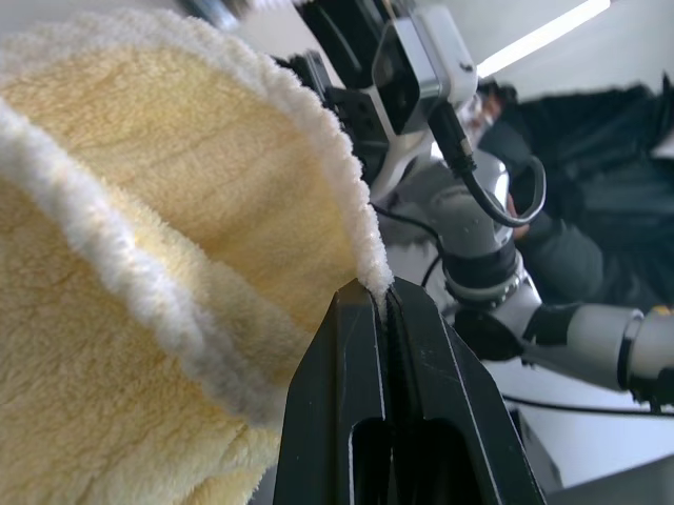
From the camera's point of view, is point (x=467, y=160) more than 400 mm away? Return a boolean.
false

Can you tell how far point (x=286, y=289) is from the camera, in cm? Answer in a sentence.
In this image, the depth of point (x=286, y=289) is roughly 10.4 cm.

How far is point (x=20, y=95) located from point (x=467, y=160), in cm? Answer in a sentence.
Point (x=20, y=95) and point (x=467, y=160) are 17.6 cm apart.

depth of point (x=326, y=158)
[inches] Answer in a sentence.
Seen from the camera, point (x=326, y=158) lies at a depth of 4.1 in.

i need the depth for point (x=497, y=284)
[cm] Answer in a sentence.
Seen from the camera, point (x=497, y=284) lies at a depth of 35.5 cm.

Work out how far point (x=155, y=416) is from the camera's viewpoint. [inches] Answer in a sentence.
From the lens, point (x=155, y=416) is about 3.2 in away.

